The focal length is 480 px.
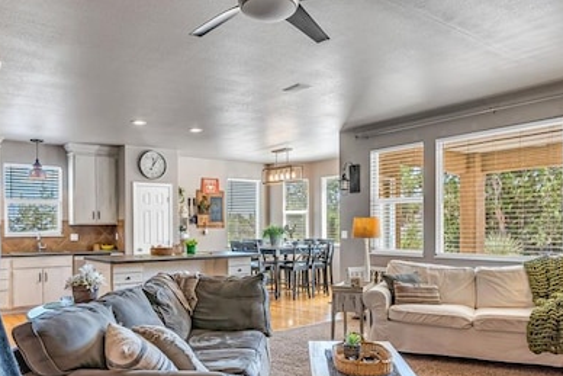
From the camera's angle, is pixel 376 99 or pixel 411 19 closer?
pixel 411 19

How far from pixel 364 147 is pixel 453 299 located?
8.97 ft

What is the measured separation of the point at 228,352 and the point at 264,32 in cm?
216

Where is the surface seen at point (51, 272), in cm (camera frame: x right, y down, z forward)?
(-344, 127, 704)

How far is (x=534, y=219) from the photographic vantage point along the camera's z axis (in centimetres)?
499

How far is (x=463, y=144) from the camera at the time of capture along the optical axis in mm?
5684

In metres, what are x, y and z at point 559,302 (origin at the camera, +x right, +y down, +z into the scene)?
(2.22, 0.92, 3.81)

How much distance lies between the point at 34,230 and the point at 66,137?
1.58 meters

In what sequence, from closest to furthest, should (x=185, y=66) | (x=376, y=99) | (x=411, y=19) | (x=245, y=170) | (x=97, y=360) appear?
(x=97, y=360) < (x=411, y=19) < (x=185, y=66) < (x=376, y=99) < (x=245, y=170)

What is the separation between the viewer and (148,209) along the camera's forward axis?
26.3ft

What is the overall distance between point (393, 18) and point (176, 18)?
1407 millimetres

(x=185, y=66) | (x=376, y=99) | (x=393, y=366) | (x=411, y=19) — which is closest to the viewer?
(x=393, y=366)

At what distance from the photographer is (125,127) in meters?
6.52

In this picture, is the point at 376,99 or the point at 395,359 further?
the point at 376,99

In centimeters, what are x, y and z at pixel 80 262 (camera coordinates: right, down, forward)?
(-303, 112, 710)

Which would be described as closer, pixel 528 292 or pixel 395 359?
pixel 395 359

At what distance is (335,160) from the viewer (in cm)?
935

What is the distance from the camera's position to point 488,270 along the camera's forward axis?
4.59 m

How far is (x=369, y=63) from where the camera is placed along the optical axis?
13.5 ft

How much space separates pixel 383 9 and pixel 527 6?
0.89 metres

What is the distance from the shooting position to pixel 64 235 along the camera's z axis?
7660 millimetres

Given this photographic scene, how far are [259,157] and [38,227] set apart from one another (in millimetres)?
4079

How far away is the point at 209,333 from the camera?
10.7ft
